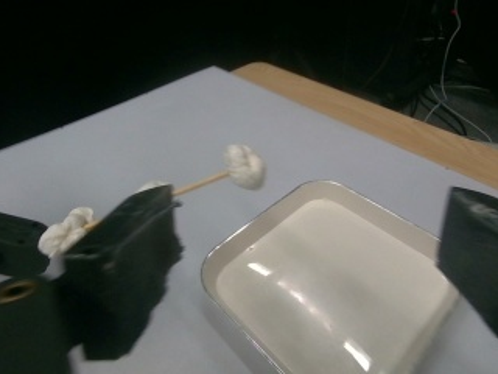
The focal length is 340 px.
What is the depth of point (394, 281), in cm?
24.8
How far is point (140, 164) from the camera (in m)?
0.375
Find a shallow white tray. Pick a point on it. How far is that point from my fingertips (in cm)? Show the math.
Where the fingertips would meet: at (300, 206), depth: about 11.2 cm
Shallow white tray: at (332, 293), depth: about 24.4 cm
Forward = object depth - fingertip depth = 24.4 - 11.2 = 13.2 cm
Right of the fingertips: about 3.4 cm
Down from the fingertips: about 7.1 cm
Total distance = sqrt(forward^2 + right^2 + down^2) = sqrt(13.2^2 + 3.4^2 + 7.1^2) = 15.4 cm
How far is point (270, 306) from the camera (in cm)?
24.0
